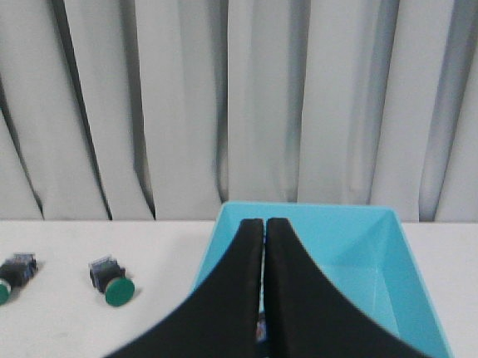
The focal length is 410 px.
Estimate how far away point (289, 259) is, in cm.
8.9
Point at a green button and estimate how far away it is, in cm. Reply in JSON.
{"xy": [120, 287], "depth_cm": 53.2}
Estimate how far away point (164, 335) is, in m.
0.06
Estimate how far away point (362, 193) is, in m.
0.70
